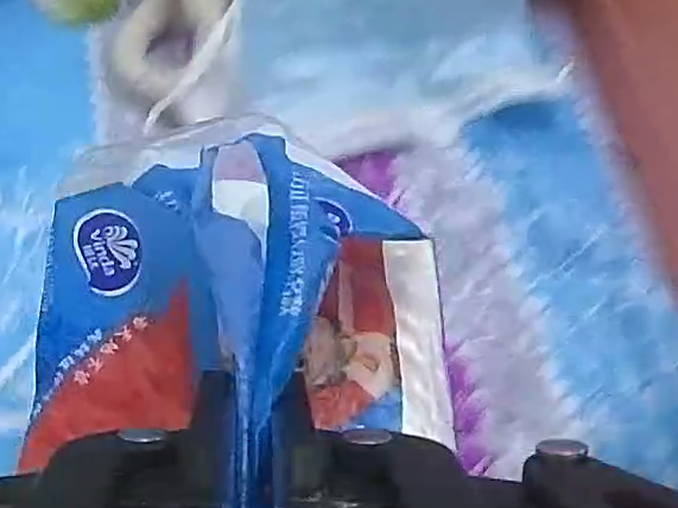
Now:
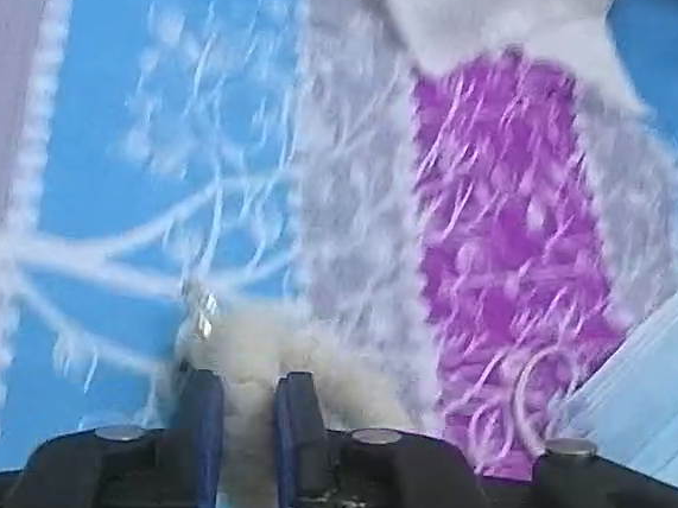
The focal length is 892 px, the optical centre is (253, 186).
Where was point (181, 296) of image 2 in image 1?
[27, 429]
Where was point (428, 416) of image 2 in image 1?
hidden
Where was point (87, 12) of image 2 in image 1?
out of view
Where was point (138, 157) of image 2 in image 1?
out of view
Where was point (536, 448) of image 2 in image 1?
hidden
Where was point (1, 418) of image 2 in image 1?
out of view
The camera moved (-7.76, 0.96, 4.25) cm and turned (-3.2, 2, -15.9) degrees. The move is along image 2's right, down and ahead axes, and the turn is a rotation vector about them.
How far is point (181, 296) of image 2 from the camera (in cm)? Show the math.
Match in image 1: (27, 429)
Lens distortion: too large to triangulate
Depth by eye ≈ 22.6 cm
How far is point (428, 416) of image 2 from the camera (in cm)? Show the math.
Match in image 1: hidden, so can't triangulate
Depth by eye ≈ 23.7 cm
